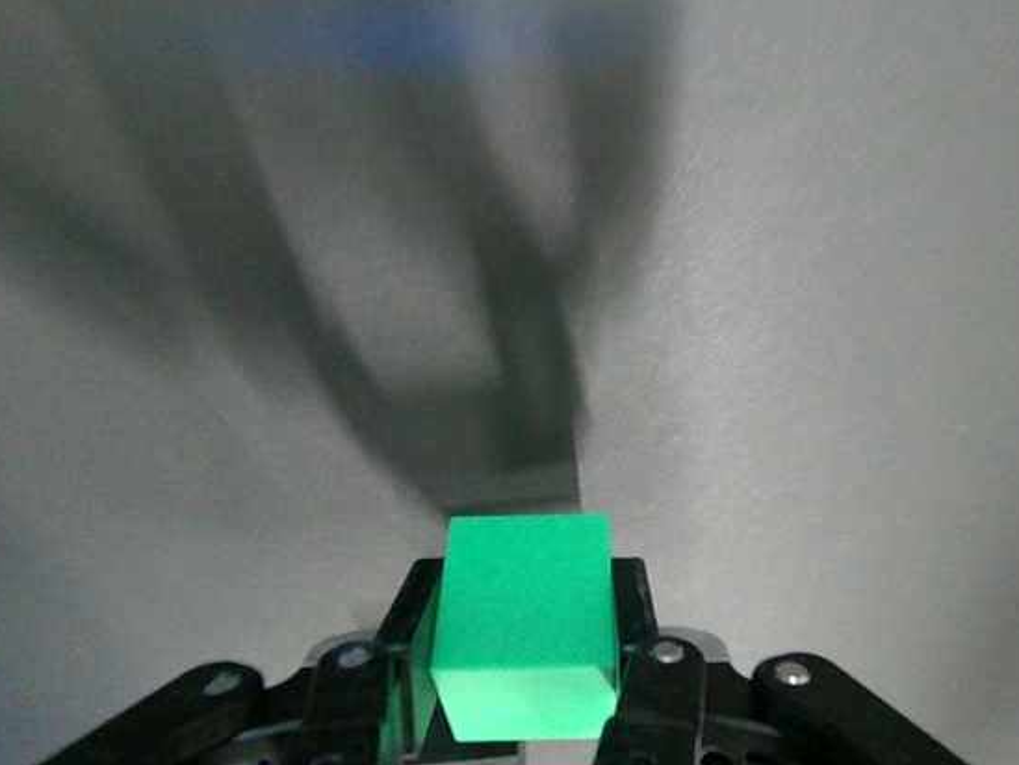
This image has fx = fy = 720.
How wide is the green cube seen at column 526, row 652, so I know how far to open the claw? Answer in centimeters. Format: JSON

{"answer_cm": 3.3}

